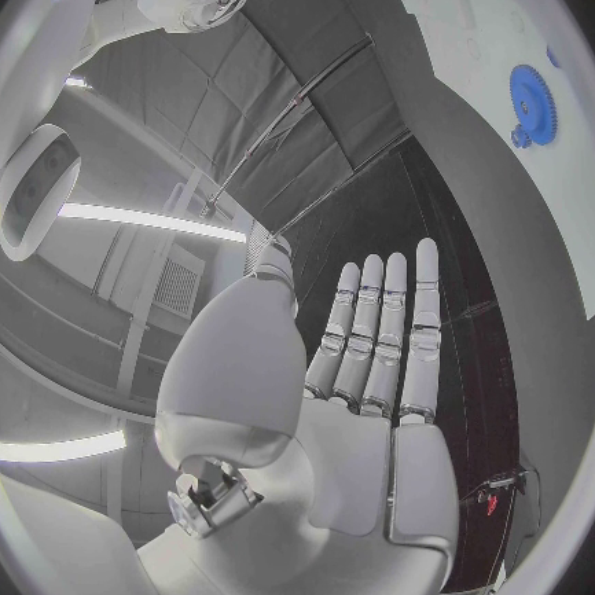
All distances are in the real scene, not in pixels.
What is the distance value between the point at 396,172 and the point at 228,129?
985mm

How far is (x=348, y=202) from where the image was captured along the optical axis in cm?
105.5

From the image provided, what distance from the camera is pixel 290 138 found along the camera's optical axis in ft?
3.27

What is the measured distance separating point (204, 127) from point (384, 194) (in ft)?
3.62

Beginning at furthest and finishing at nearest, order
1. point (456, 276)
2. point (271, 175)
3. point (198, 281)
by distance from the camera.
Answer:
1. point (198, 281)
2. point (271, 175)
3. point (456, 276)

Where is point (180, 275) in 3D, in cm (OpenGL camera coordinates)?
(-124.6, 18.1, -178.1)

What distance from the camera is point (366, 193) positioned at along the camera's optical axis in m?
0.97

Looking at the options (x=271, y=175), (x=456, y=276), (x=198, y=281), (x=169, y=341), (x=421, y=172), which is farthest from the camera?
(x=198, y=281)

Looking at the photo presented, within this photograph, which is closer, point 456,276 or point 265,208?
point 456,276

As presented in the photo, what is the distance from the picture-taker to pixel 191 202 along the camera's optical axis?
91.61 inches

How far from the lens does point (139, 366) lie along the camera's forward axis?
1205mm

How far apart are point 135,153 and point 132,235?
2.764ft

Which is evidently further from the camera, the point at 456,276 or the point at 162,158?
the point at 162,158

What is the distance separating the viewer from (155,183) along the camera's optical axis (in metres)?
1.81

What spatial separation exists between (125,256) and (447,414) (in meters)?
2.52

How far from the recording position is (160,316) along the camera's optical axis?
4.880 ft

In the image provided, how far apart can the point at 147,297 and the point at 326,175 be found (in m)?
1.77

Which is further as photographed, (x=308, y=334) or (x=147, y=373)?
(x=147, y=373)

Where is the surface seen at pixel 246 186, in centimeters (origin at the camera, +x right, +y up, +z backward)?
(-36.5, 64.4, -124.3)

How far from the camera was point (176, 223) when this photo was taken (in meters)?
1.27

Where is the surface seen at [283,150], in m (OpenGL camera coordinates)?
(-0.082, 0.745, -1.055)

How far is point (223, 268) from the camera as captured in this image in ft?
7.03

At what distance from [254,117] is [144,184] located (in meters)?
1.80
